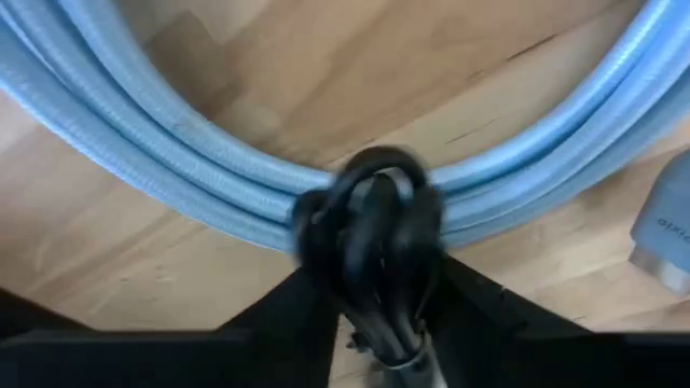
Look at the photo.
Query: From the camera, how far is the surface at (160, 268) in centimeters? Leave out the unit.
Result: 12.3
Query: Tell me if the surface at (220, 129) is nearer to the camera than 14 centimeters. Write 1 for yes and 0 for no.
Result: 1
Query: The surface at (588, 67) nearer to the lens than the surface at (547, 291)? Write 1 for yes and 0 for no.
Result: 1
Query: Check which of the surface at (81, 220) and the surface at (463, 309) is farther from the camera.
Result: surface at (81, 220)
Query: What is the depth value of the surface at (584, 226) in centimeters? Leave out the unit.
Result: 12.4
